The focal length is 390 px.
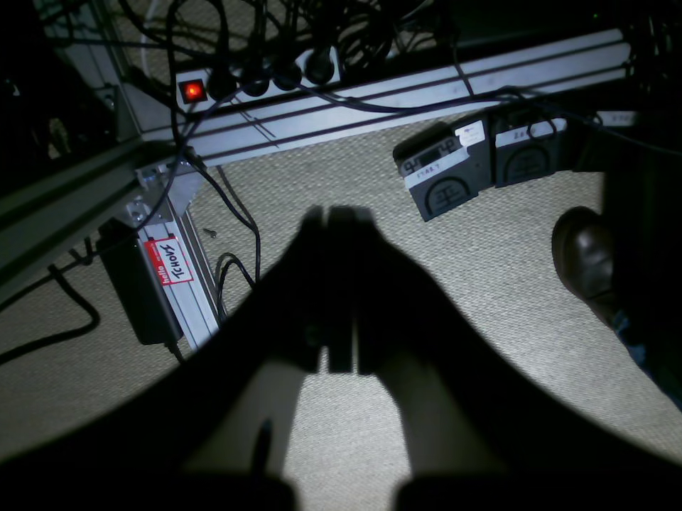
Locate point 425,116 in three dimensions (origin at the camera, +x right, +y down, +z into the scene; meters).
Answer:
(0.113, -0.186, 0.516)

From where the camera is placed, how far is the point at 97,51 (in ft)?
1.484

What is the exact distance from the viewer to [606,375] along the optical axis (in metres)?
0.857

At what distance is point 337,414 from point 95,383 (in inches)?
20.61

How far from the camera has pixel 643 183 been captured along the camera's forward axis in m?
0.586

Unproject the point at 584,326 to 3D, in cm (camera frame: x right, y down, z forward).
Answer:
(50.1, 14.7, 78.7)

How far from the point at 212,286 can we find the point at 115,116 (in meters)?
0.280

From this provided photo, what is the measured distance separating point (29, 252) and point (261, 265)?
37.7 centimetres

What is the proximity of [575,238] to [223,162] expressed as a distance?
1.848ft

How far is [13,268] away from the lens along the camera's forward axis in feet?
0.952

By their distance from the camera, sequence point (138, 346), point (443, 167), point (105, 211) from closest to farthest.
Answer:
1. point (105, 211)
2. point (443, 167)
3. point (138, 346)

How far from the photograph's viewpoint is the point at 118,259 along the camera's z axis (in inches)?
22.81

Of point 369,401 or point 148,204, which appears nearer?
point 148,204

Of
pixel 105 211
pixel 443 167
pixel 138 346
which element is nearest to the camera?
pixel 105 211

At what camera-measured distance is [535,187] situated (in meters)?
0.643

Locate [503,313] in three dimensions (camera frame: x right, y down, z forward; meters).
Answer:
(0.317, 0.113, 0.752)

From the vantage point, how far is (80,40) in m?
0.445

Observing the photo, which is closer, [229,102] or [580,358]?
[229,102]

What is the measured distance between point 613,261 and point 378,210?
1.295 ft

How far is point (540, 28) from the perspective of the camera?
48.1 centimetres

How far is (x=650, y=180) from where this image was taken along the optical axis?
578mm

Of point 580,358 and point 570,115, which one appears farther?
point 580,358

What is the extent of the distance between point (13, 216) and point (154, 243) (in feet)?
0.918
